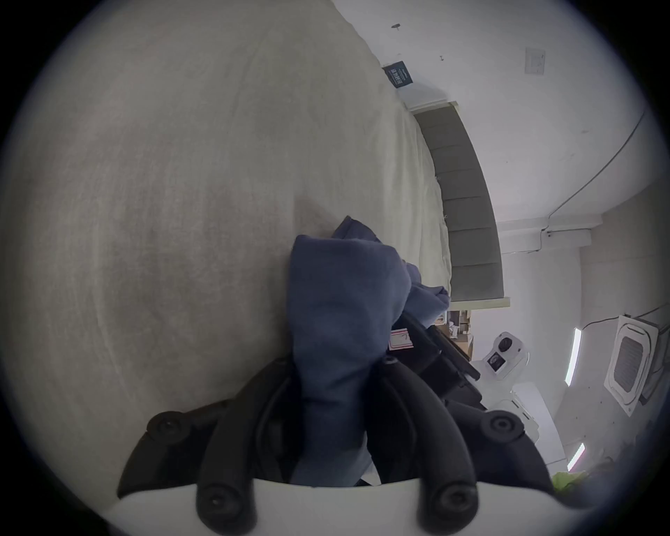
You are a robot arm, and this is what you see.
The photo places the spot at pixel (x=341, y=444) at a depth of 75 mm.
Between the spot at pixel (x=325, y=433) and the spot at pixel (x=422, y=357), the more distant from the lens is the spot at pixel (x=422, y=357).
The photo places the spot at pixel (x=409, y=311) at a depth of 162 mm.
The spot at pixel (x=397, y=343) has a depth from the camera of 142 mm.
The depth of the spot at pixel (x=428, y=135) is 870 mm.
